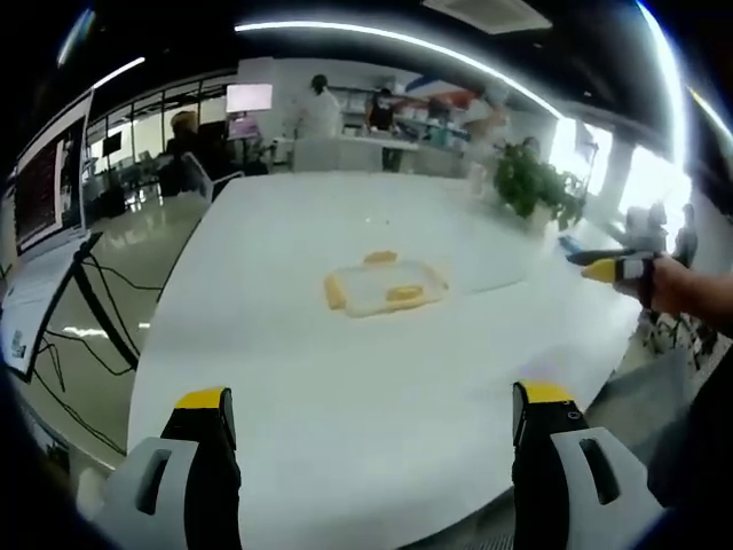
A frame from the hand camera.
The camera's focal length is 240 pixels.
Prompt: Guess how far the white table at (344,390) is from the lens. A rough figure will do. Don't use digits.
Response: twenty-five centimetres

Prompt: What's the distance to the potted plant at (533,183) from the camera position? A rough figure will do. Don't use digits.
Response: sixty-four centimetres

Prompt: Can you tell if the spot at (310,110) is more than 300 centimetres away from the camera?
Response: no

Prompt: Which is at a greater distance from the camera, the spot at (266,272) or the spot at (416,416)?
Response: the spot at (266,272)

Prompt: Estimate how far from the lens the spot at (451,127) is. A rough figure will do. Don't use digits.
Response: four hundred eight centimetres

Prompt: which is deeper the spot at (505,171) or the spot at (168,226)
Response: the spot at (168,226)

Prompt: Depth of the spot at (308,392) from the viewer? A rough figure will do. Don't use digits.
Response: twenty-four centimetres

